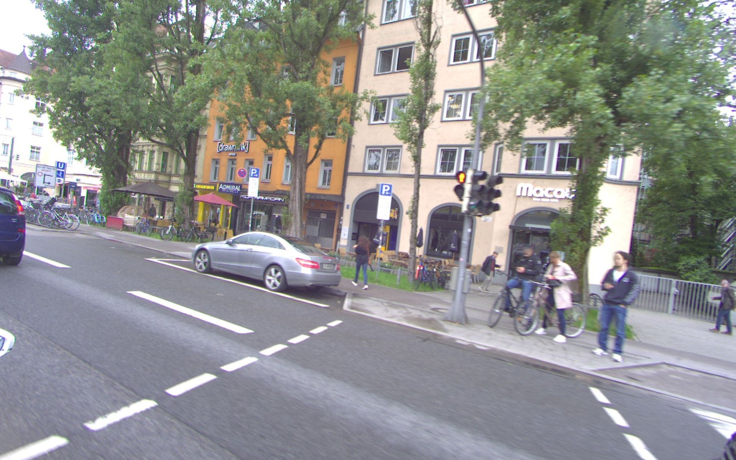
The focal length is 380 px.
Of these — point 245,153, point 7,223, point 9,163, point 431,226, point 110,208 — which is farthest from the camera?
point 9,163

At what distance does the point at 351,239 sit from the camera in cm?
2402

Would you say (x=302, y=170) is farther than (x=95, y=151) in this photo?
No

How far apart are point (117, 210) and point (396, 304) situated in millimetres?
23650

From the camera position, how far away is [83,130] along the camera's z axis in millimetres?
22467

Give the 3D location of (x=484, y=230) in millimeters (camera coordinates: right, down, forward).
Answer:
(5924, -509, 19460)

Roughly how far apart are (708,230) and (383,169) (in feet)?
123

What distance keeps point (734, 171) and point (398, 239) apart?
16.0m

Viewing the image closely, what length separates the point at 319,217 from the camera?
90.0 ft

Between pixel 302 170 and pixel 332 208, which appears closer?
pixel 302 170

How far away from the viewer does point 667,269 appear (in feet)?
144

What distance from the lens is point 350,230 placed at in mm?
23987

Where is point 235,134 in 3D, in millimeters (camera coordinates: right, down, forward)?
(-5582, -4224, 15700)

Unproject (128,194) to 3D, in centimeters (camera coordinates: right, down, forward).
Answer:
(-1632, -295, 2565)

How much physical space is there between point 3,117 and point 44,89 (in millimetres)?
51307

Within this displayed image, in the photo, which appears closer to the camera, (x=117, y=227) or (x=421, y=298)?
(x=421, y=298)

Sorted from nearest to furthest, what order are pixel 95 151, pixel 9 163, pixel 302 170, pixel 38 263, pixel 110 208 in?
pixel 38 263
pixel 302 170
pixel 95 151
pixel 110 208
pixel 9 163

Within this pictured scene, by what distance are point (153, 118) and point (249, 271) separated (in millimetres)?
13110

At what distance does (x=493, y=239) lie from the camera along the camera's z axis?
1833 cm

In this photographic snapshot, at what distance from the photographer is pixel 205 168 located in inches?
1261

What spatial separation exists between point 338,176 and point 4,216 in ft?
60.9

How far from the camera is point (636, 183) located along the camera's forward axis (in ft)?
53.4

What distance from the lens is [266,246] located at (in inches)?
460
